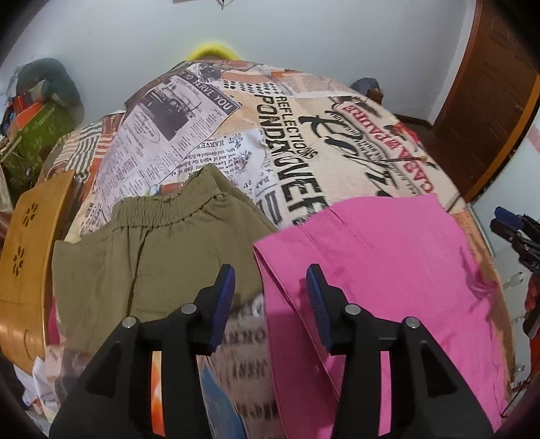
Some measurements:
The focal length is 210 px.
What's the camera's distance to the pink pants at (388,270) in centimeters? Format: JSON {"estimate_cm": 15.1}
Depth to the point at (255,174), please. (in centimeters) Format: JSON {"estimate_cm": 27.7}
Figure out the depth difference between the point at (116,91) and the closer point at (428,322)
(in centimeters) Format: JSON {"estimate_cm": 69.4}
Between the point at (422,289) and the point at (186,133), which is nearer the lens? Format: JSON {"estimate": "point at (422,289)"}
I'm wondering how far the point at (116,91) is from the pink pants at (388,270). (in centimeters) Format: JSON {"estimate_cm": 148.7}
